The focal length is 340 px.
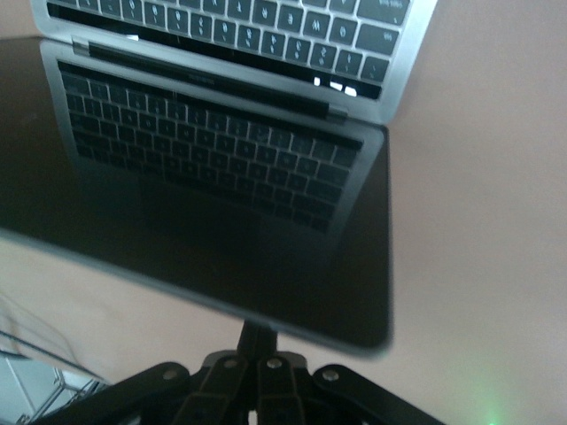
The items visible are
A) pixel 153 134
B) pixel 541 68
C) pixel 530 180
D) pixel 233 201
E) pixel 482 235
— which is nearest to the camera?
pixel 233 201

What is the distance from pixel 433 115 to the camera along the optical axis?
25.3 cm

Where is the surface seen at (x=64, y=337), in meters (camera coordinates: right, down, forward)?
(-0.359, 0.201, 0.550)

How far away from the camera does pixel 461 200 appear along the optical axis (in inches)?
11.11

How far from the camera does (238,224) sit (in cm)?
13.3

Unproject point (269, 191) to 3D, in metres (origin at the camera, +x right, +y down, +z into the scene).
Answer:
(-0.007, -0.010, 0.157)

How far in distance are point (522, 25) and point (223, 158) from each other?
206 mm

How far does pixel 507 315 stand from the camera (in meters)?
0.331

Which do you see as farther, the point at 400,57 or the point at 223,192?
the point at 400,57

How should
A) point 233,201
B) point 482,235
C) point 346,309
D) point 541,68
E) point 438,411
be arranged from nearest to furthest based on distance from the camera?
1. point 346,309
2. point 233,201
3. point 541,68
4. point 482,235
5. point 438,411

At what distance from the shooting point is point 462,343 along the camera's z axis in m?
0.362

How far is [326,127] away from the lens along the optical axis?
0.780 feet

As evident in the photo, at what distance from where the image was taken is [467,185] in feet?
0.902

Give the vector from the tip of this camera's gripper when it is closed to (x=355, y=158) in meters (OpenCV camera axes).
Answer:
(0.052, -0.093, 0.039)

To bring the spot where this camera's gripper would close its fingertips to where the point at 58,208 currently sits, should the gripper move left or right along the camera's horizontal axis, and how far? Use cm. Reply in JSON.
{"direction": "left", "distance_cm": 7.0}

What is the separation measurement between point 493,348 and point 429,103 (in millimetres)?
271

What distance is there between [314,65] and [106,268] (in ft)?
0.664

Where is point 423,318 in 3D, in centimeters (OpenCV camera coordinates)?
(14.4, 10.9, 35.7)

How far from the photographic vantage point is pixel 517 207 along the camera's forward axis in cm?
27.4

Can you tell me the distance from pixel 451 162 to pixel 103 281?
0.431m

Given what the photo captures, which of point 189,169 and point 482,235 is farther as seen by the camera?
point 482,235

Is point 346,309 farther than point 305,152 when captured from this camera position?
No

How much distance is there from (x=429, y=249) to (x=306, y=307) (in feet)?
0.795

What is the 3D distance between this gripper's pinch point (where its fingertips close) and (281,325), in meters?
0.071

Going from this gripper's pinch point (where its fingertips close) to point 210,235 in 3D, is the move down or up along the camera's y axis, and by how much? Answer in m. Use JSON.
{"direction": "up", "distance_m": 0.052}

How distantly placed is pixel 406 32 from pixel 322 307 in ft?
0.655

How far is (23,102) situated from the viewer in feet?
0.602
